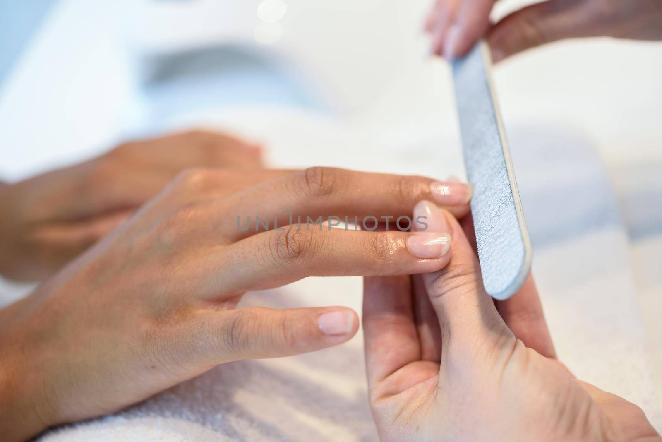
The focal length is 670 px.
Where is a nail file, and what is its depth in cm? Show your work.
Pixel: (490, 178)
Endpoints: (470, 51), (509, 295)
Span in pixels = sqrt((509 - 470)**2 + (295 - 51)**2) = 247 px
Actual span ~ 11.5 cm
Distance from the camera = focal length * actual span / span in pixels = 670 * 11.5 / 247 = 31.2 cm
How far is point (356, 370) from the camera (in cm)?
38.0
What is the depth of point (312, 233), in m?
0.32
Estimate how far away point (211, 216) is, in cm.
35.7
